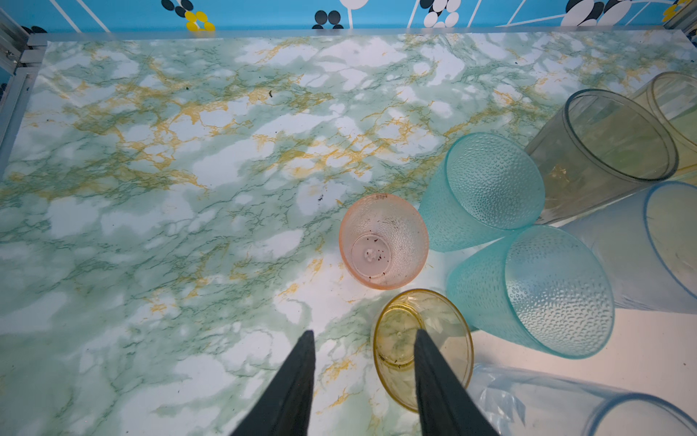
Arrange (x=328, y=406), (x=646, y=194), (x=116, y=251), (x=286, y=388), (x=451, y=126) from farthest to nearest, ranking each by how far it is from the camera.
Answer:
(x=451, y=126), (x=116, y=251), (x=328, y=406), (x=646, y=194), (x=286, y=388)

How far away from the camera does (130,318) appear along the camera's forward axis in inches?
8.79

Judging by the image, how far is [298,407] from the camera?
7.3cm

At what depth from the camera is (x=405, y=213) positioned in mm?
221

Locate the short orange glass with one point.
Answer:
(446, 331)

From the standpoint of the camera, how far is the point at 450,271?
0.275 meters

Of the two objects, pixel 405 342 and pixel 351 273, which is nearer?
pixel 351 273

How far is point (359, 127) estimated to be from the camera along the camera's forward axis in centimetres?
32.7

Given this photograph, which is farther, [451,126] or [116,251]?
[451,126]

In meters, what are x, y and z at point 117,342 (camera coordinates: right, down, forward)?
(-0.218, 0.116, 0.216)

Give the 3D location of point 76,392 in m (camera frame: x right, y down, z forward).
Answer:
(-0.237, 0.147, 0.202)

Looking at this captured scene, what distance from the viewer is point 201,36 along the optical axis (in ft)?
1.164

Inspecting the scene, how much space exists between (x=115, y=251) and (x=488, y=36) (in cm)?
58.9

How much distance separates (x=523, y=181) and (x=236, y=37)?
409mm

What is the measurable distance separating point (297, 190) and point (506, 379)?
251mm

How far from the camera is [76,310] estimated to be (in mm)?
221

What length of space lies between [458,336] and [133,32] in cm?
54.8

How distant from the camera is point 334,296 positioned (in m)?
0.251

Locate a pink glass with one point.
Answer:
[383, 242]
